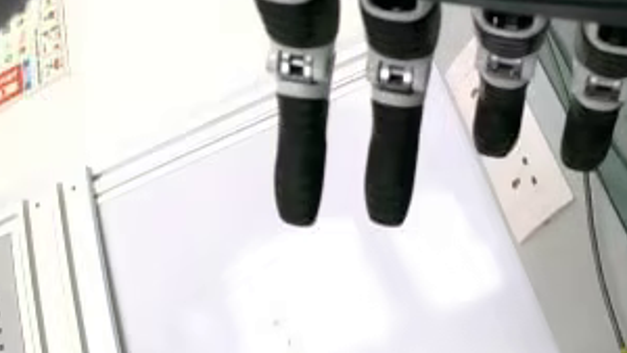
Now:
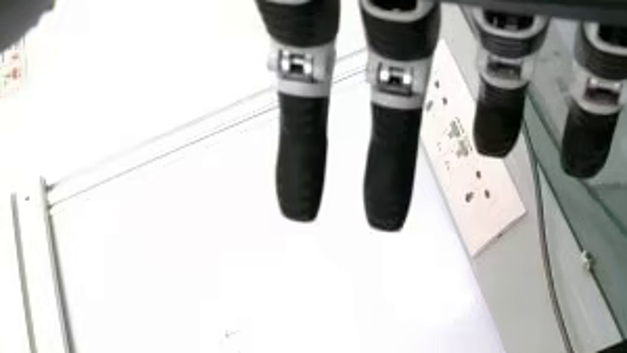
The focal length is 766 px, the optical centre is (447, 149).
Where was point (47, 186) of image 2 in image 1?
[93, 176]
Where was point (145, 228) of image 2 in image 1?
[193, 217]
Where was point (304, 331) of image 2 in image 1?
[353, 317]
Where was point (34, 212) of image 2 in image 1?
[81, 201]
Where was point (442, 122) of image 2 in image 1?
hidden
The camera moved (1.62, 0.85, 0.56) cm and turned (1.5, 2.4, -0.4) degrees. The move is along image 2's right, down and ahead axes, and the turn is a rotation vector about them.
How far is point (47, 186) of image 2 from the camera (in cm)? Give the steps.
Match in image 1: (93, 176)
Lens distortion: too large to triangulate
Depth by eye ≈ 92.2 cm
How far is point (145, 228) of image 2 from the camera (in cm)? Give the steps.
Match in image 1: (193, 217)
Lens distortion: too large to triangulate
Depth by eye ≈ 88.4 cm
